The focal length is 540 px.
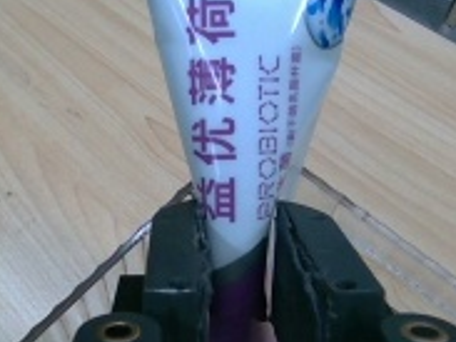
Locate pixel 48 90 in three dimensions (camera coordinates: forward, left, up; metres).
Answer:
(0.292, 0.098, 0.043)

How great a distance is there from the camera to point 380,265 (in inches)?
9.79

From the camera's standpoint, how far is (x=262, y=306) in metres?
0.099

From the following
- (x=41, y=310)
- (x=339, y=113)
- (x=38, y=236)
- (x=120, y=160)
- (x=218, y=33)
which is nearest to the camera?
(x=218, y=33)

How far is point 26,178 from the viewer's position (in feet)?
0.837

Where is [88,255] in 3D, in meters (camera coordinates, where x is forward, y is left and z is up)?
(0.234, 0.062, -0.038)

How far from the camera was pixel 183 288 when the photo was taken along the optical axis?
7.7 centimetres

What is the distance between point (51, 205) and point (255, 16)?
0.620ft

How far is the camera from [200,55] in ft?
0.282

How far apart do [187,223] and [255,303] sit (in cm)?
1.9

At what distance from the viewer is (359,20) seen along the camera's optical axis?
14.06 inches

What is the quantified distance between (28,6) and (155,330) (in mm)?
312

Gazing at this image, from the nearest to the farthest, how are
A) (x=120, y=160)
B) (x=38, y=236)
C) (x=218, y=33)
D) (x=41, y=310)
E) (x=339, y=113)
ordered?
(x=218, y=33) → (x=41, y=310) → (x=38, y=236) → (x=120, y=160) → (x=339, y=113)

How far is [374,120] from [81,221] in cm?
16.7

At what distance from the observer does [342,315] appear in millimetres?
75

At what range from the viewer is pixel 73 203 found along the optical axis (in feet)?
0.820

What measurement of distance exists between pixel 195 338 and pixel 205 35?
0.046 metres

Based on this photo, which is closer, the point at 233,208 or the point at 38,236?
the point at 233,208

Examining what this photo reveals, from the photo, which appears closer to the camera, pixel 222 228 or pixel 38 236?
pixel 222 228

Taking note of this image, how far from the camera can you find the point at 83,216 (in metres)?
0.246

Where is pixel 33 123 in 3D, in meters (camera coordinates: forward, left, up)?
(0.277, 0.101, 0.025)

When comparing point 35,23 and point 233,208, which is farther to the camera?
point 35,23

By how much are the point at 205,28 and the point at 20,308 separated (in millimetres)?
173
